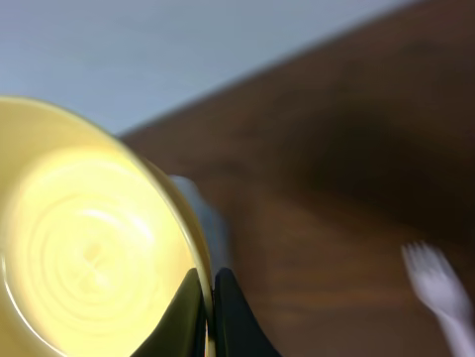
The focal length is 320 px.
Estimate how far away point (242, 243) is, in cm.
37.6
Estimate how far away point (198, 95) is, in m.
0.499
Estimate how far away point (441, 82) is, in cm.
33.9
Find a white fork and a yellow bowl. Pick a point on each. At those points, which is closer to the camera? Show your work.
White fork: at (439, 291), depth ≈ 26.3 cm
Yellow bowl: at (47, 234), depth ≈ 14.3 cm
Compare the depths: 14.3 < 26.3
Closer to the camera: yellow bowl
